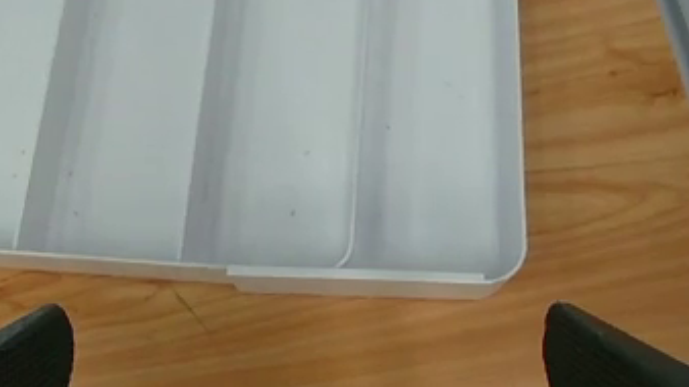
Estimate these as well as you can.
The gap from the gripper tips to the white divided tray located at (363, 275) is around 208 millimetres.
